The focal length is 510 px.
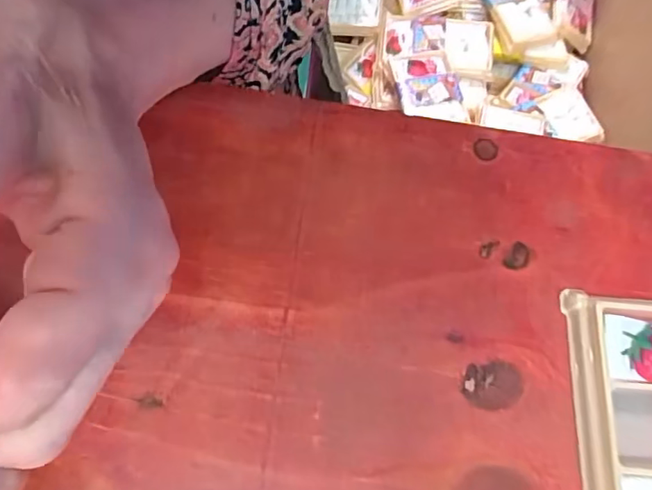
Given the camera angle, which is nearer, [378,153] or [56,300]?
[56,300]

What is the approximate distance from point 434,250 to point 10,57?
0.20 metres

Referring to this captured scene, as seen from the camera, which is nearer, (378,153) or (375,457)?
(375,457)

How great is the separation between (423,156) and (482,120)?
40.5 cm

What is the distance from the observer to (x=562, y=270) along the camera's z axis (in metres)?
0.26

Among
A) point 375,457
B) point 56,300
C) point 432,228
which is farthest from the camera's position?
point 432,228

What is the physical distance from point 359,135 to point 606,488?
18.5cm

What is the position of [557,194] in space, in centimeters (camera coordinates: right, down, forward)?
(10.9, -2.3, 27.2)

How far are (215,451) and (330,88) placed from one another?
0.24 metres

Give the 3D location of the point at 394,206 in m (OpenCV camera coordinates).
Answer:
(0.030, -0.017, 0.256)

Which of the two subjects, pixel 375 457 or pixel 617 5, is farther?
pixel 617 5

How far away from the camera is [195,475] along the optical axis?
203 mm

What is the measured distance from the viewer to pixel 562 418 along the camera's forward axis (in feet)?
0.79

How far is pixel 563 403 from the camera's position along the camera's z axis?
0.24 m

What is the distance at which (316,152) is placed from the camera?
262 mm

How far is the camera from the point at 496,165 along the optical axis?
273 mm

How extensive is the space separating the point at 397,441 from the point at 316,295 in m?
0.07

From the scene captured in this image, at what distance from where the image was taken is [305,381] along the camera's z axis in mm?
223

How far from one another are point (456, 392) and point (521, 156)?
12.1 centimetres

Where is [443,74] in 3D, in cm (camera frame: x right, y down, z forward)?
(13.0, -19.7, 64.2)

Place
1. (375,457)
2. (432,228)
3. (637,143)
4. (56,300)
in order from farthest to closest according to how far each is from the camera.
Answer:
(637,143) > (432,228) > (375,457) > (56,300)

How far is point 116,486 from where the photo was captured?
7.67 inches

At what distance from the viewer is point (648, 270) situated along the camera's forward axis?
0.27 metres
